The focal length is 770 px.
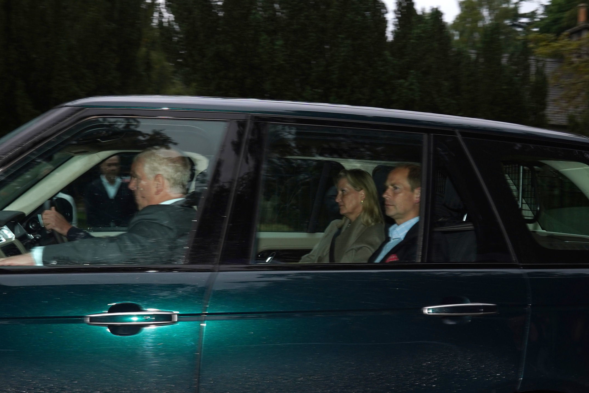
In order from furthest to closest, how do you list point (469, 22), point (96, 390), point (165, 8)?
1. point (469, 22)
2. point (165, 8)
3. point (96, 390)

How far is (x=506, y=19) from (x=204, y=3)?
5127cm

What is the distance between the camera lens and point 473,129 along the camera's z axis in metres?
2.94

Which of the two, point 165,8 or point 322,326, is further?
point 165,8

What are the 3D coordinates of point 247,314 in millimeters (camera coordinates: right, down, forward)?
(-153, 380, 2457)

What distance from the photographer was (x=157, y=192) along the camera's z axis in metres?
2.69

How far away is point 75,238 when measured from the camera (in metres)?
2.65

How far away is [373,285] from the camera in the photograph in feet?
8.57

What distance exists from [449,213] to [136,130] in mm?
1171

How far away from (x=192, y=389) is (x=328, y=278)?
0.59 m

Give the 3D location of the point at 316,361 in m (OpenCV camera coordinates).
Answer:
(0.07, 0.54, 2.48)

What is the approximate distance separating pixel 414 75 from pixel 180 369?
18.2 meters

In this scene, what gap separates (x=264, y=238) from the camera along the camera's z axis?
8.71 ft

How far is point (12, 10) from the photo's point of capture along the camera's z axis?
1814 centimetres

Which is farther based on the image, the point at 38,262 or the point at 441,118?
the point at 441,118

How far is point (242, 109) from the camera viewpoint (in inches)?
106

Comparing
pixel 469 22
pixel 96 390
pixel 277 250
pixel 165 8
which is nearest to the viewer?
pixel 96 390

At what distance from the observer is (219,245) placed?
2.55 m

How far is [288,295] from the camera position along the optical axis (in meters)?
2.51

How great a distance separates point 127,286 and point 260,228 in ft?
1.62

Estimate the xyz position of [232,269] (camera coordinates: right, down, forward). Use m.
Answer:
(-0.20, 0.24, 2.52)

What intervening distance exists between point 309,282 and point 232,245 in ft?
0.93
